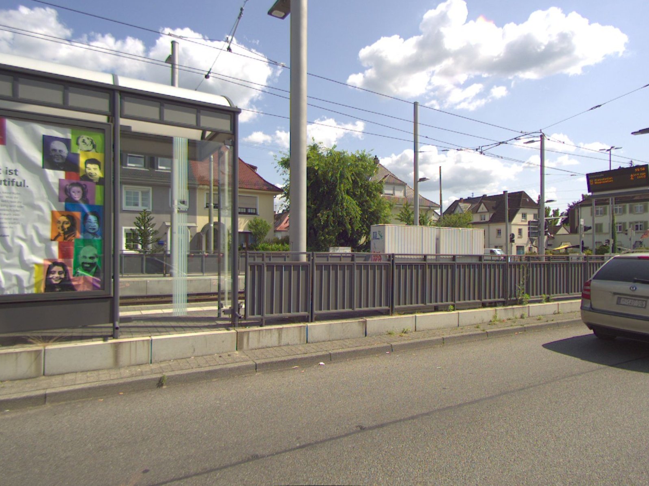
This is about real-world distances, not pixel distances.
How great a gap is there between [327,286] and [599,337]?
4.42 metres

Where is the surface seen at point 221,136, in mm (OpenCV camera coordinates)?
(-1324, -1319, 5130)

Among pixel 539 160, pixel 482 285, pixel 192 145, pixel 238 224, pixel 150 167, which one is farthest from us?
pixel 238 224

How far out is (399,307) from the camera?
6.58 meters

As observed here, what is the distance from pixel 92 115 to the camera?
4.24 metres

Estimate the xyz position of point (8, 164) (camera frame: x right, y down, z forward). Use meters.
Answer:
(-3.13, -0.75, 3.94)

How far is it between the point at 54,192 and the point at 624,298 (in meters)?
7.17

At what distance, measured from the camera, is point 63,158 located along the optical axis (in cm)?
422

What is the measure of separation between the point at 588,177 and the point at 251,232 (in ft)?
83.3

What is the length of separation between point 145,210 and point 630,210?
7767 cm

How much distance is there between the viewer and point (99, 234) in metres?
4.35

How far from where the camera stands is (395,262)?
21.3 ft

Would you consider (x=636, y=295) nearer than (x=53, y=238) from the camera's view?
No

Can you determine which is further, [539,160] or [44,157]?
[539,160]

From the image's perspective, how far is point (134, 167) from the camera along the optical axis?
93.4ft

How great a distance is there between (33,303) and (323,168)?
28274mm

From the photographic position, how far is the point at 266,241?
28514 millimetres

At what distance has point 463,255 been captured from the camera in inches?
289

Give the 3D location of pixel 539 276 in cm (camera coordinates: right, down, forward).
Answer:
(457, 67, 850)

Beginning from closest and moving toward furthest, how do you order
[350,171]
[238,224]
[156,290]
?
[156,290], [238,224], [350,171]

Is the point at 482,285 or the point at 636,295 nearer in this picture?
the point at 636,295

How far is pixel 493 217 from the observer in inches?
3124

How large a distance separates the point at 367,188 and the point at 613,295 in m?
28.5
